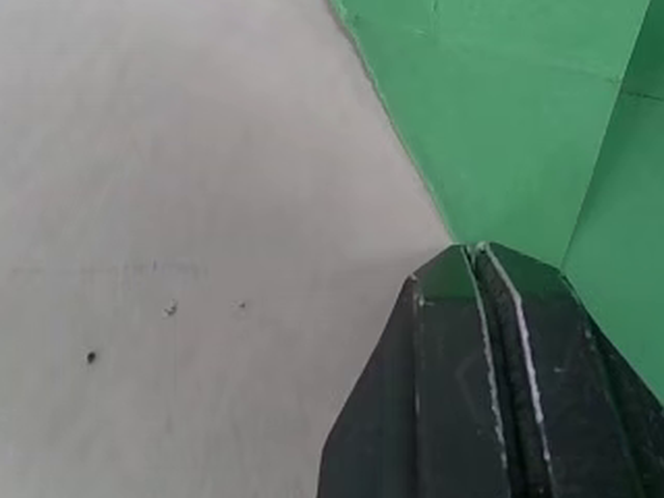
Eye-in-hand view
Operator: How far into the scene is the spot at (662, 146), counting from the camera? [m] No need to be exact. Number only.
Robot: 0.10
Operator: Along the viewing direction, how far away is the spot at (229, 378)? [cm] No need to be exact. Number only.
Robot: 10
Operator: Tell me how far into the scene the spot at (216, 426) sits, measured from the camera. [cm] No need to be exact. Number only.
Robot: 9
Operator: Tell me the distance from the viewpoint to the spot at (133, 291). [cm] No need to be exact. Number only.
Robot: 10
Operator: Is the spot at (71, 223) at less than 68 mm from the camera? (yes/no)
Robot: no
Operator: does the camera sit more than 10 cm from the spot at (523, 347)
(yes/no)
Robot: no
